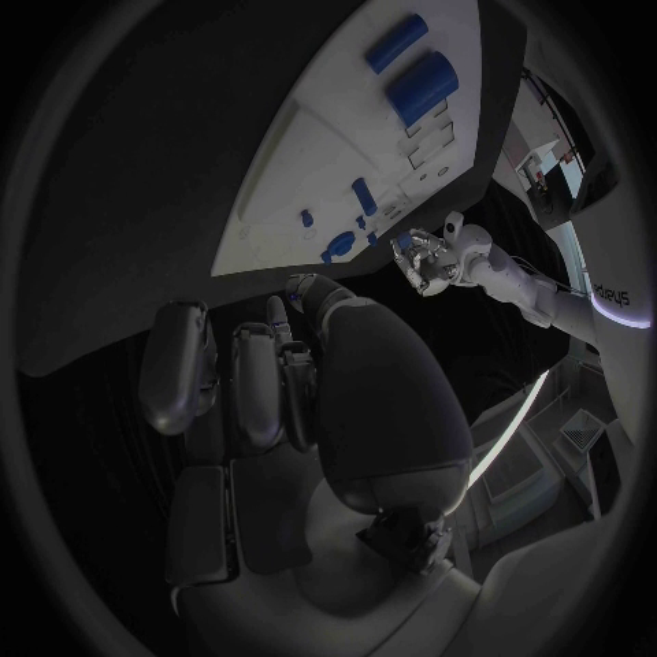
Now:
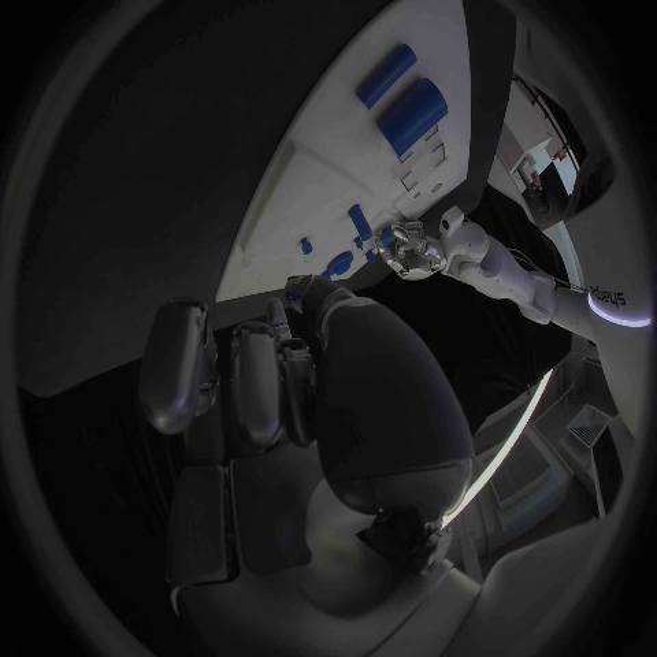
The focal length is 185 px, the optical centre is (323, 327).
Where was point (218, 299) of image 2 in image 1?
[213, 272]
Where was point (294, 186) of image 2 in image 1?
[297, 149]
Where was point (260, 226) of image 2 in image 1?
[259, 191]
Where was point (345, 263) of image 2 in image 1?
[346, 244]
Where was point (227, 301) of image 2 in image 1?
[223, 276]
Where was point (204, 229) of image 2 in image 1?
[200, 193]
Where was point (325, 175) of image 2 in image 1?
[329, 141]
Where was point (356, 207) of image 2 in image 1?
[361, 181]
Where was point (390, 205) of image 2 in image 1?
[396, 186]
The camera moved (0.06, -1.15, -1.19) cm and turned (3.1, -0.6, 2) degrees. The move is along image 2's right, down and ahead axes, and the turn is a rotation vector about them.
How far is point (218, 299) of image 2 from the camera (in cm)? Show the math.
In image 1: (213, 272)
Lens distortion: too large to triangulate
Depth by eye ≈ 27.8 cm
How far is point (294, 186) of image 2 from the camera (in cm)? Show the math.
In image 1: (297, 149)
Lens distortion: too large to triangulate
Depth by eye ≈ 14.7 cm
